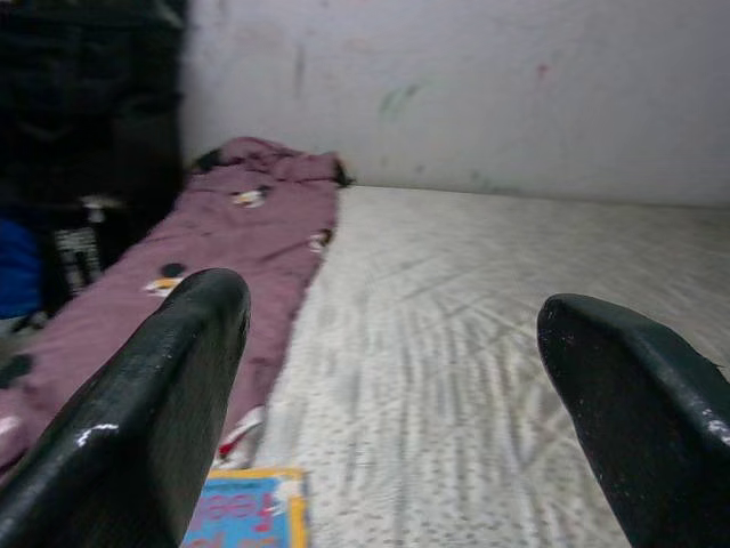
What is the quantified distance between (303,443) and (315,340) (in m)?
0.214

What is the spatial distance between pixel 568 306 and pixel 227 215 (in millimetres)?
1128

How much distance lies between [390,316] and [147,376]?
2.571 ft

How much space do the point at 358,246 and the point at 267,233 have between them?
21.5cm

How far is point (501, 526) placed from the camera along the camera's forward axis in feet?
1.610

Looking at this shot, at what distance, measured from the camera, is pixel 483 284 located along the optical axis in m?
0.965

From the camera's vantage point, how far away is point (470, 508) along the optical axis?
20.00 inches

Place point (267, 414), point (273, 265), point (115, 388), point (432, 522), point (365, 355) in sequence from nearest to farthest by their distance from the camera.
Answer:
point (115, 388), point (432, 522), point (267, 414), point (365, 355), point (273, 265)

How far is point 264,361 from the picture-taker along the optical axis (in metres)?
0.671

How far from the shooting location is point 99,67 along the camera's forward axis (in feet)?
3.416

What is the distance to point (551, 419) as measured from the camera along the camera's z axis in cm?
63.4

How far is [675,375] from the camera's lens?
6.5cm

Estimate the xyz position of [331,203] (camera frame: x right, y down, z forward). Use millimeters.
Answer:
(-102, -185, 1275)

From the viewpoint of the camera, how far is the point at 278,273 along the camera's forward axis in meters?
0.910

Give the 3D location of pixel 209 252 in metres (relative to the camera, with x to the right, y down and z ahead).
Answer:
(-0.335, -0.039, 0.976)

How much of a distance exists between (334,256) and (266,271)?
0.187m

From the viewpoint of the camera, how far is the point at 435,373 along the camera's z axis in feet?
2.324

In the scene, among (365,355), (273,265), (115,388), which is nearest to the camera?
(115,388)

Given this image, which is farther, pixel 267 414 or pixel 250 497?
pixel 267 414

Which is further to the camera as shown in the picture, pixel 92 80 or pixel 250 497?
pixel 92 80

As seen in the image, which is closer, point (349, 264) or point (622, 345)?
point (622, 345)

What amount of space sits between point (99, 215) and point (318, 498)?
109.1cm

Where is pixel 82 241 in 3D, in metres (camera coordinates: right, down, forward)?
(-0.799, -0.083, 1.290)
